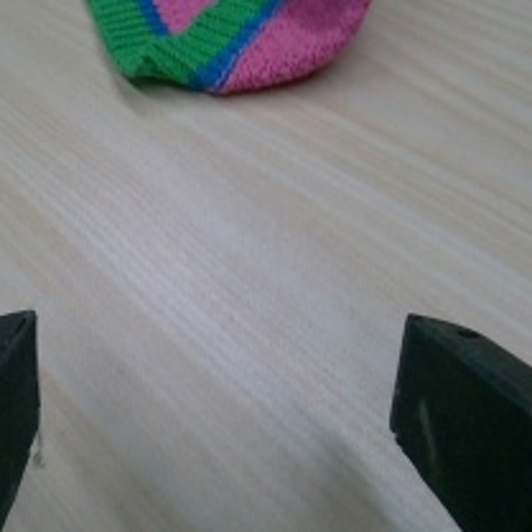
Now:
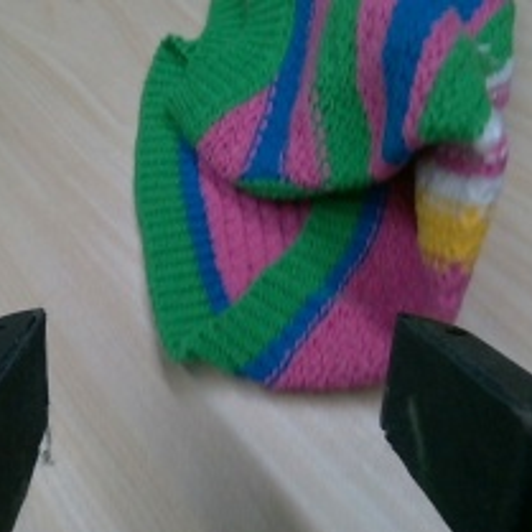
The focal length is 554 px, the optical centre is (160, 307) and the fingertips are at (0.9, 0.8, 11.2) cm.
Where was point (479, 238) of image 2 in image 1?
out of view
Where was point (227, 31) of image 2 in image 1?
out of view
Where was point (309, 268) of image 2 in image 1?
[245, 5]
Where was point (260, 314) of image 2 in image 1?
[206, 37]
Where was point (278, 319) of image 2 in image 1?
[222, 40]
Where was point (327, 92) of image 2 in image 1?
out of view
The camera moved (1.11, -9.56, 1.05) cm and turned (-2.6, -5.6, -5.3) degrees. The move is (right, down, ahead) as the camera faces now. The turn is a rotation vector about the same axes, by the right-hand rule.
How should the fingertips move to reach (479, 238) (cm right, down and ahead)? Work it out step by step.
In image 1: out of view, so can't triangulate
Depth ~ 14.0 cm
Right of the camera = (x - centre x) * depth / focal length = (479 - 160) * 14.0 / 554 = 8.1 cm
Down from the camera = (y - centre y) * depth / focal length = (238 - 307) * 14.0 / 554 = -1.7 cm
Offset = (right, down, depth) - fingertips = (8.1, -1.7, 14.0) - (0.9, 0.8, 11.2) = (7.2, -2.5, 2.8) cm
Between the fingers? no
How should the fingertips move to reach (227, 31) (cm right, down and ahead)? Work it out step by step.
In image 1: out of view, so can't triangulate
Depth ~ 22.0 cm
Right of the camera = (x - centre x) * depth / focal length = (227 - 160) * 22.0 / 554 = 2.7 cm
Down from the camera = (y - centre y) * depth / focal length = (31 - 307) * 22.0 / 554 = -11.0 cm
Offset = (right, down, depth) - fingertips = (2.7, -11.0, 22.0) - (0.9, 0.8, 11.2) = (1.8, -11.8, 10.8) cm
Between the fingers? no
